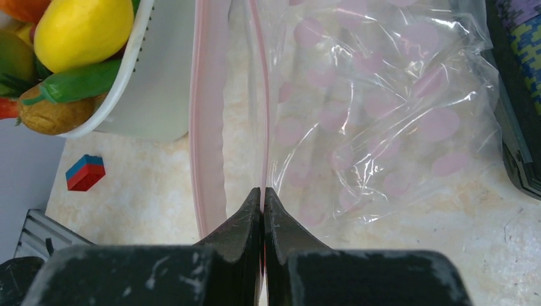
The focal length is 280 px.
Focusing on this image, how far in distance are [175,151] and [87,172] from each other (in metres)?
0.183

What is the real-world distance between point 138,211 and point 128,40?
27.6cm

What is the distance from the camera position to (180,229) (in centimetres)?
39.3

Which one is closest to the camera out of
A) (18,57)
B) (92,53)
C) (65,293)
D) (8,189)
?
(65,293)

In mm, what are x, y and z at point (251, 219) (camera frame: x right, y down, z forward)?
(-7, 23, 98)

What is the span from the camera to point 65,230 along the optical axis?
0.525m

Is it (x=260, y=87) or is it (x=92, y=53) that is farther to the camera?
(x=260, y=87)

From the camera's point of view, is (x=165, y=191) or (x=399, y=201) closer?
(x=399, y=201)

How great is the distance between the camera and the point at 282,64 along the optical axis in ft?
1.153

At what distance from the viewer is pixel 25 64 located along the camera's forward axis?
0.302 meters

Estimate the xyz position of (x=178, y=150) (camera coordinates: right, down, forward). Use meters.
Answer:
(-0.142, -0.007, 0.423)

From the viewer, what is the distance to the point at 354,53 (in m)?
0.315

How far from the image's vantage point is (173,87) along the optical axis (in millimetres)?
344

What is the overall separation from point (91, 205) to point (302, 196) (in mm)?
414

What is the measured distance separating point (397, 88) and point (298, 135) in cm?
11.7

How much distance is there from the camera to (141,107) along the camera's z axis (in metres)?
0.319

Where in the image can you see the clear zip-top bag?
(383, 115)

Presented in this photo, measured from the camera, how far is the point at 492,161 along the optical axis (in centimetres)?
24.0
